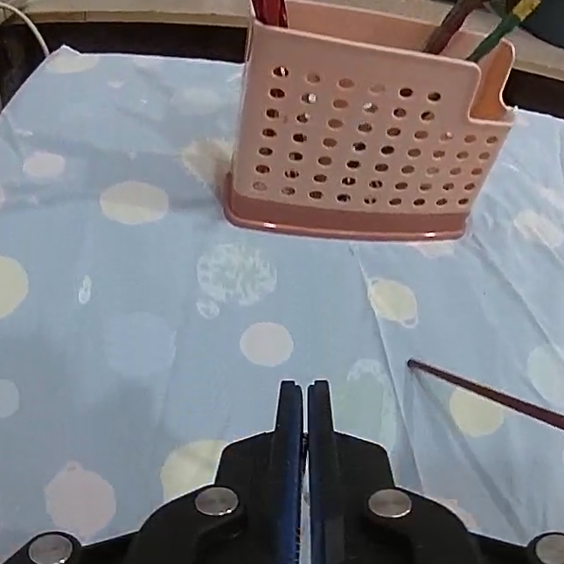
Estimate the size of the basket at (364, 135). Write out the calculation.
Real size ≈ 16.0 cm
Edge pixels: (353, 239), (392, 15)
Size in the image = √((392 - 353)² + (239 - 15)²) = 227 px
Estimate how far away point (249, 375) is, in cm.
28.7
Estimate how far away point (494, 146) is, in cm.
35.3
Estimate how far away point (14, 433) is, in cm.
23.4
